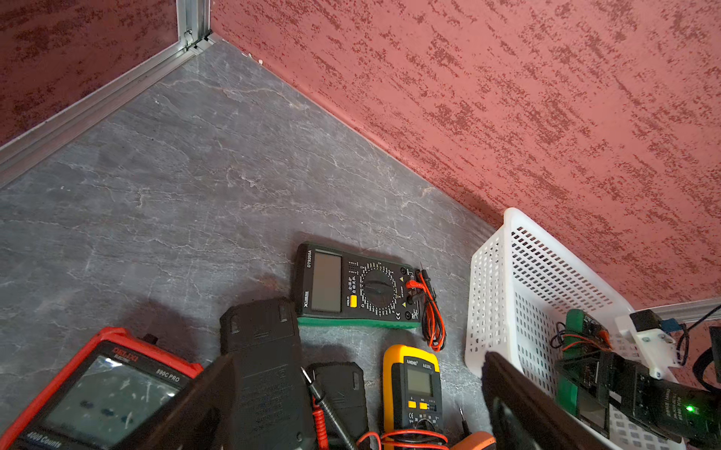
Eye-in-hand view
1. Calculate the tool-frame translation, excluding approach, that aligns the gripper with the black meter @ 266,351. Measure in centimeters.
Left 7.8 cm, down 10.0 cm
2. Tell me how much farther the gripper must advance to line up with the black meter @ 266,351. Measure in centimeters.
8.4 cm
